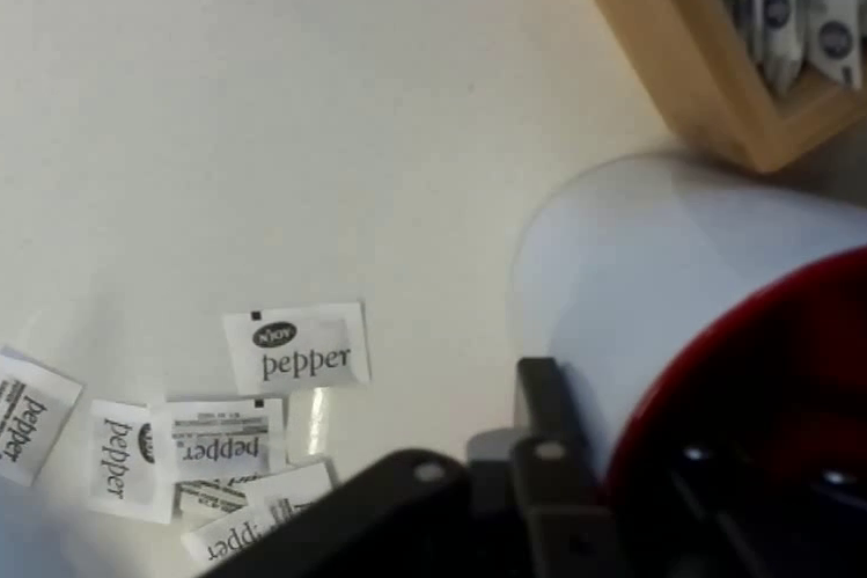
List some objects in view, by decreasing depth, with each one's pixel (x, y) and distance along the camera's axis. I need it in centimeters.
1. white paper packet: [210, 499], 25.6 cm
2. white paper packet: [303, 485], 25.4 cm
3. white paper packet: [125, 478], 25.0 cm
4. white paper packet: [215, 440], 24.6 cm
5. white paper packet: [277, 350], 23.9 cm

